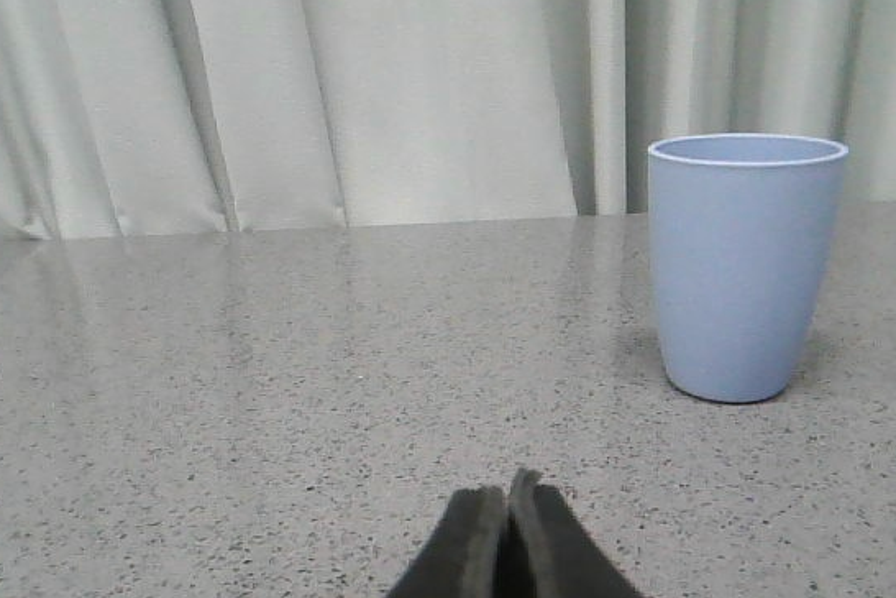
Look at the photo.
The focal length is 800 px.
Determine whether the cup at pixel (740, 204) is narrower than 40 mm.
no

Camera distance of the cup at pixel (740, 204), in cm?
30.3 cm

